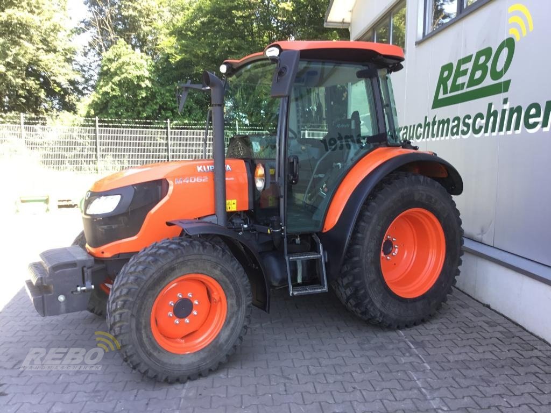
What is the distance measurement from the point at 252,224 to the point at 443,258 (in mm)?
1753

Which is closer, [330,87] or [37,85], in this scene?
[330,87]

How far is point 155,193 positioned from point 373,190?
5.71 ft

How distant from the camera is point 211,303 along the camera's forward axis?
3.01 meters

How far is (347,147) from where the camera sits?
140 inches

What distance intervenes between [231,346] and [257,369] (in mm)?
267

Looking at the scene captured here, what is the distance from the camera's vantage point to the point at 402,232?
12.9 ft

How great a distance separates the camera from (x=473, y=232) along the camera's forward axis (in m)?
4.58

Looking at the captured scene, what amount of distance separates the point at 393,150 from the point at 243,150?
4.21 feet

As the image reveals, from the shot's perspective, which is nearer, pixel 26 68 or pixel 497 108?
pixel 497 108

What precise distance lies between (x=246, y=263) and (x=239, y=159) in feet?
2.84

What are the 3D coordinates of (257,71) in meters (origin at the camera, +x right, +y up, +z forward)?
(-0.15, 1.10, 3.42)

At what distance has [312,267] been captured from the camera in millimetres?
3449

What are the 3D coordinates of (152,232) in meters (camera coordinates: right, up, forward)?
(-0.89, -0.18, 3.05)

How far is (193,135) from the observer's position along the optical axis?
12055 mm

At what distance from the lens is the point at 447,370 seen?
298 centimetres

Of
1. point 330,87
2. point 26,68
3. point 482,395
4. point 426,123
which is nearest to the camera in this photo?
point 482,395

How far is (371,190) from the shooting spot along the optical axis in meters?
3.35

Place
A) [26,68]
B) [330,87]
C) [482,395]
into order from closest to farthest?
1. [482,395]
2. [330,87]
3. [26,68]

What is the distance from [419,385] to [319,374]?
0.67m

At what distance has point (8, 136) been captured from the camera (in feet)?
38.9

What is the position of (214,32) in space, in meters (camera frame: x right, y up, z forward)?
(-2.44, 6.95, 16.81)

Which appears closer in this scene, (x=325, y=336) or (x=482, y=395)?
(x=482, y=395)
